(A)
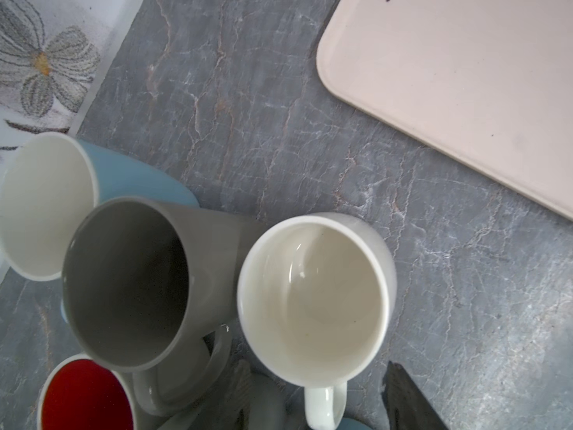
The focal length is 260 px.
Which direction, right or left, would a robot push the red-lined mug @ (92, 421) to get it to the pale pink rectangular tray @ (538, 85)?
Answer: Right
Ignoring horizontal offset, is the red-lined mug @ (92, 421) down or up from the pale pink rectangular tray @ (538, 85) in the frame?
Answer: Down
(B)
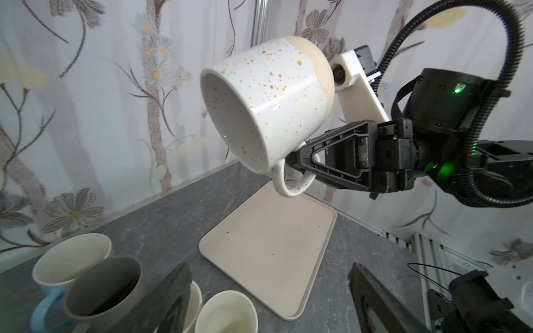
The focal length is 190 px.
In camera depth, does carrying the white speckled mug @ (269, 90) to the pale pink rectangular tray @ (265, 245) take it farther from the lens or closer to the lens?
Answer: Farther
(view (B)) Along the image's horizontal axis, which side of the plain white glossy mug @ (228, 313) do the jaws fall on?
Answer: Right
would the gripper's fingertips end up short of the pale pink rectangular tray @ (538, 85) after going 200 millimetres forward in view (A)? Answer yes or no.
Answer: No
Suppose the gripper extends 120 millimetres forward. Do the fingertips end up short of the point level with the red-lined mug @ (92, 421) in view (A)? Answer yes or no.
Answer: No
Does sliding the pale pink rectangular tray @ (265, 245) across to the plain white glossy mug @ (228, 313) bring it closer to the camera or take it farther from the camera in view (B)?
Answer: Closer
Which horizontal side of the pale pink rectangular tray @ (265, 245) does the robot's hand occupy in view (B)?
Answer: Right
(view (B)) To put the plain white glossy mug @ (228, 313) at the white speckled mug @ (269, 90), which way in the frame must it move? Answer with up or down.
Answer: Up
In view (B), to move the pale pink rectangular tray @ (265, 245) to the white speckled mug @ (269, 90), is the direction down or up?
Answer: Up
